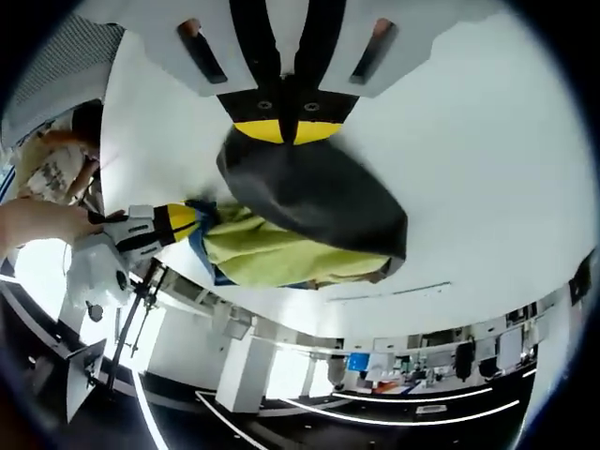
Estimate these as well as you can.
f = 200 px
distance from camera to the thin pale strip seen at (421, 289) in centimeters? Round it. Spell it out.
Thirty-one centimetres.
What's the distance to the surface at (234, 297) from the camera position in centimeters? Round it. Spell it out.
Sixty-four centimetres.
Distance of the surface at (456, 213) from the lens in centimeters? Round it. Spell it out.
Sixteen centimetres.
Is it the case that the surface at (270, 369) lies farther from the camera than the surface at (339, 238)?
Yes.
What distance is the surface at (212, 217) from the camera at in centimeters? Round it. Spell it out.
Twenty-four centimetres.
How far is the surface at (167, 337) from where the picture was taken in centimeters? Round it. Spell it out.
Three hundred twenty centimetres.
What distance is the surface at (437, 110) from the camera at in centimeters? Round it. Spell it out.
Ten centimetres.
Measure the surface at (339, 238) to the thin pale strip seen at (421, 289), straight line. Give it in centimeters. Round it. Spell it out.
Twenty-eight centimetres.
